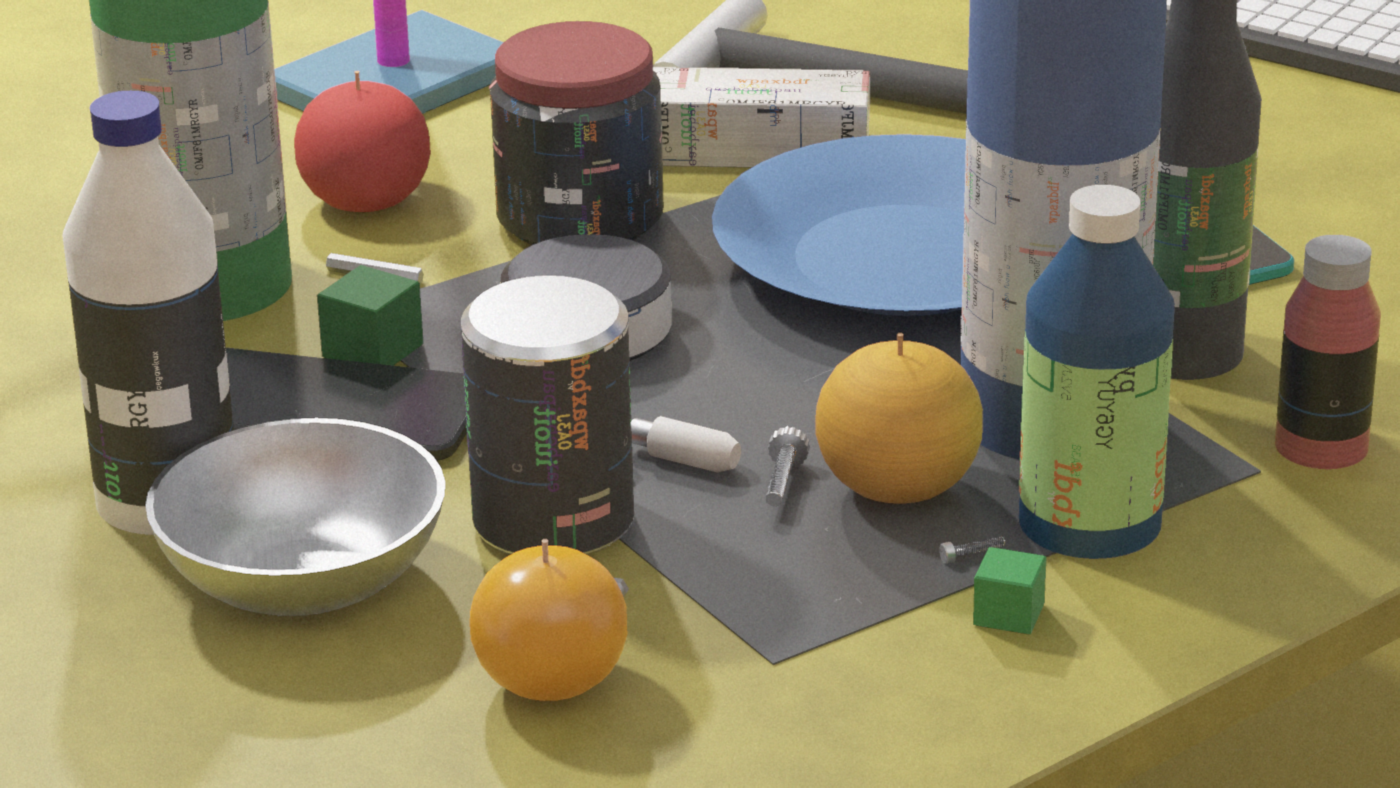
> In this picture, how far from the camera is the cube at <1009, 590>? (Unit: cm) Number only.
146
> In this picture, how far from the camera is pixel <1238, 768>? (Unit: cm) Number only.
262
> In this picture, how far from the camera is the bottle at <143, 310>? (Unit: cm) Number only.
150
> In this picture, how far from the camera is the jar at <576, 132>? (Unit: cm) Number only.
175
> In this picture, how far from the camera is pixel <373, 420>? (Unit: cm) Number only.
162
